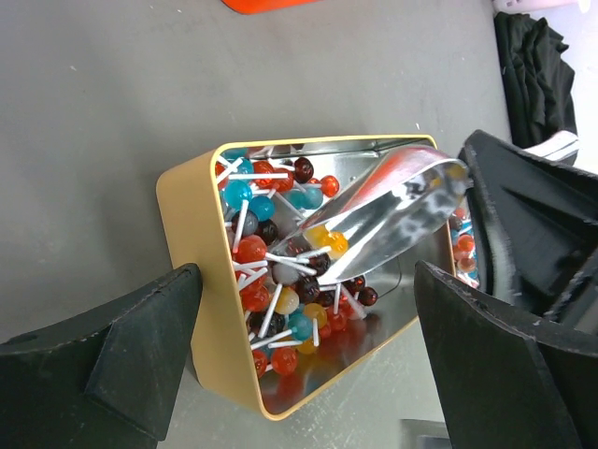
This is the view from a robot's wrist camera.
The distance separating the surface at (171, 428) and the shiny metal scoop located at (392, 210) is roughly 147 mm.
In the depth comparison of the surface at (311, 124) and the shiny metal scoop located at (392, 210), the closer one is the shiny metal scoop located at (392, 210).
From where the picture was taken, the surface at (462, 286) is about 113 mm away.
